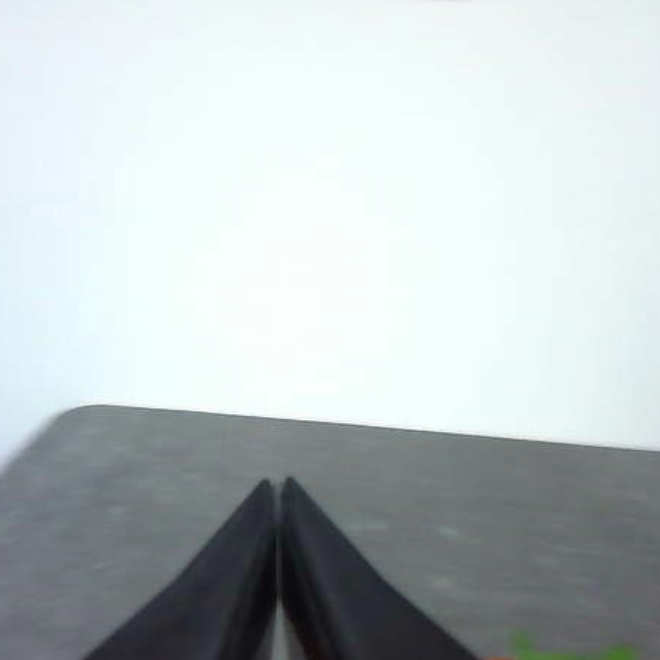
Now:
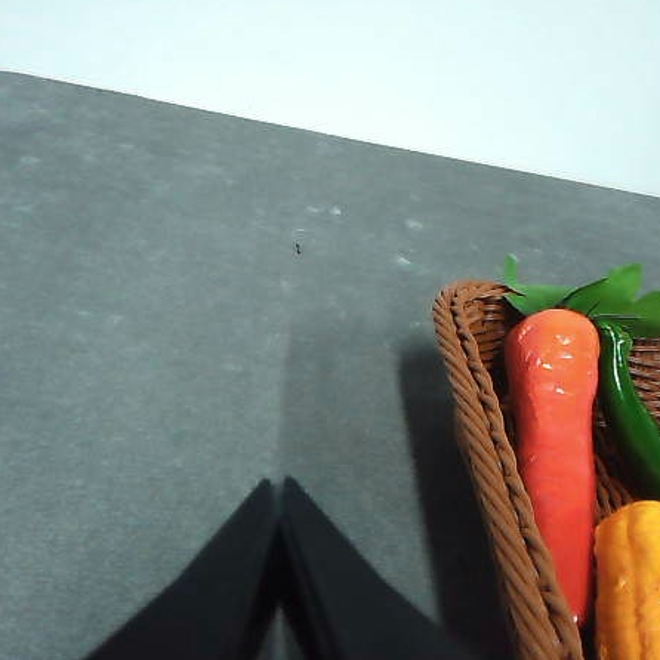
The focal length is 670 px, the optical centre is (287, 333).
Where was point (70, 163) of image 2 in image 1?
[146, 509]
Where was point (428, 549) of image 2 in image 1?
out of view
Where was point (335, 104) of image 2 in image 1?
[366, 401]
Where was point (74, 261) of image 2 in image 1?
hidden
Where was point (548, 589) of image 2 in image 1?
out of view
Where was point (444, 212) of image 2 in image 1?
[473, 507]
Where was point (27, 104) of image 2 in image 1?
[110, 442]
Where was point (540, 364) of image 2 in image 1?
out of view
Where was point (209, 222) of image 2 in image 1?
hidden
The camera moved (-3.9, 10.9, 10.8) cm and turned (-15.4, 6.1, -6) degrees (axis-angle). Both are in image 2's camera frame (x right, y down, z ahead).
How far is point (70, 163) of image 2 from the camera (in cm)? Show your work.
Match in image 1: (146, 509)
Lens distortion: small
Without the rotation = (146, 509) rotated by (15.4, -6.1, 6) degrees = (66, 308)
Shift in y = 308 − 163 = 145 px
Pixels from centre = 308 − 333 = -25 px
Depth = (focal length × move down − pixels from centre × move ahead) ÷ shift = (670 × 10.9 − (-25) × 10.8) ÷ 145 = (7303 − (-270)) ÷ 145 = 7573 ÷ 145 = 52.2 cm
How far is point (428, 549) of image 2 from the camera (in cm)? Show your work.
Match in image 1: out of view, so can't triangulate
Estimated depth ≈ 27.6 cm
